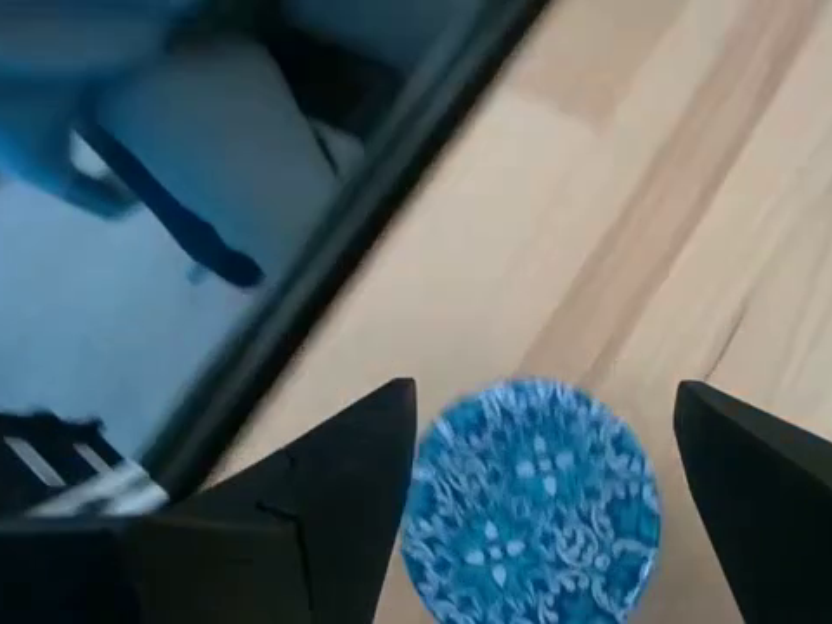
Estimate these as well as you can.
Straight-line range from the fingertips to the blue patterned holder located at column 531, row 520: 33 mm.
